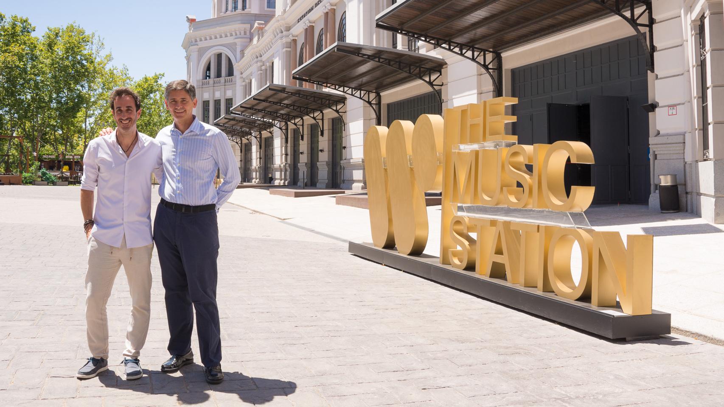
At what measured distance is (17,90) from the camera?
47.5 m

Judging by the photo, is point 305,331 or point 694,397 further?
point 305,331

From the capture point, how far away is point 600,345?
4.71m

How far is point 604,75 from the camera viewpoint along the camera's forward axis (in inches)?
653

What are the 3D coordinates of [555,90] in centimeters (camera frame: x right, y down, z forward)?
(614, -359, 1809)

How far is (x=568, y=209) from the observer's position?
5.46m

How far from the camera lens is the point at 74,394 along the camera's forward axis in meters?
3.45

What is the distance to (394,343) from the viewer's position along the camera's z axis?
15.5 feet

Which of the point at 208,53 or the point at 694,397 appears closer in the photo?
the point at 694,397

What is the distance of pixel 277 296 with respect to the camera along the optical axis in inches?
260

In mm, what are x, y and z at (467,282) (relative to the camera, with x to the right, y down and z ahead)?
(1296, 969, 6969)

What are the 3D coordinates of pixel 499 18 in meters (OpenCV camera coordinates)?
(3.84, -5.18, 15.88)

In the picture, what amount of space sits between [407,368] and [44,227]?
12545mm

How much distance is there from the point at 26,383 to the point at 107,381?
0.48 m

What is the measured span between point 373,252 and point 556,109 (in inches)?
396

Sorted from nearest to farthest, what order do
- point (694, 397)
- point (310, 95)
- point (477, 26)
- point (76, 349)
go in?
point (694, 397), point (76, 349), point (477, 26), point (310, 95)

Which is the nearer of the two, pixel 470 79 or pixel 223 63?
pixel 470 79

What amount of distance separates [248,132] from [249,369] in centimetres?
4824

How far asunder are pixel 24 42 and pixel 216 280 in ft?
179

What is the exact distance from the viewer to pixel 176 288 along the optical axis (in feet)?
13.1

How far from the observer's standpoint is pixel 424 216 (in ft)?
27.9

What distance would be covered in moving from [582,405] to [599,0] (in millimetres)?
12112

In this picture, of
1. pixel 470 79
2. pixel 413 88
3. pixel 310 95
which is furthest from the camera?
pixel 310 95
